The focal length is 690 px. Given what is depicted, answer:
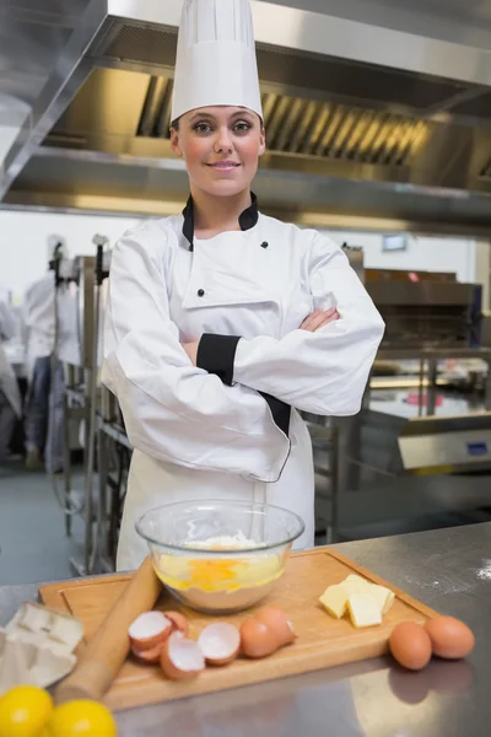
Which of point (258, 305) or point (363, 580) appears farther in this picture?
point (258, 305)

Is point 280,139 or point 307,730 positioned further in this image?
point 280,139

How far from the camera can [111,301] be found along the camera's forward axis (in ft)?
4.23

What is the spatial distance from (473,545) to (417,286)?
201 cm

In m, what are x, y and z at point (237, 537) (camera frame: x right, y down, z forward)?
(-0.01, 0.22, 0.92)

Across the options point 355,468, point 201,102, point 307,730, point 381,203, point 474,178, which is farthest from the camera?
point 381,203

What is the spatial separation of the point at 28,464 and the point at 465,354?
3509 millimetres

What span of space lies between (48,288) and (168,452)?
156 inches

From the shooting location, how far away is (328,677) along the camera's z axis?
745 mm

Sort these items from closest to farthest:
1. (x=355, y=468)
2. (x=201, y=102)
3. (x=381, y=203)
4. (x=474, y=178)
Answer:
(x=201, y=102)
(x=355, y=468)
(x=474, y=178)
(x=381, y=203)

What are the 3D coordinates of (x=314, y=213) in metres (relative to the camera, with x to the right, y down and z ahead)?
(0.41, -0.92, 4.09)

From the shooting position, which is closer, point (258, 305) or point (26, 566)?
point (258, 305)

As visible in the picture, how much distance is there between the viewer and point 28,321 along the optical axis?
16.7 ft

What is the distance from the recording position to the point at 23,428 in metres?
5.44

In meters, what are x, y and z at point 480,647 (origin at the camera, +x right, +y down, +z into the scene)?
(0.28, 0.33, 0.81)

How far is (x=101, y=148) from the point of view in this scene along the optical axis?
256cm

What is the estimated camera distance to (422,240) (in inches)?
279

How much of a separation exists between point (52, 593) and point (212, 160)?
80 cm

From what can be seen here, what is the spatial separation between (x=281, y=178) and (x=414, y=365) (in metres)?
1.13

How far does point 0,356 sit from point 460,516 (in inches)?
112

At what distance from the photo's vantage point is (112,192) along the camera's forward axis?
3604 millimetres

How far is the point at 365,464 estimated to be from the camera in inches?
110

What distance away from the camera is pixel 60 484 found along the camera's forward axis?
4750 mm
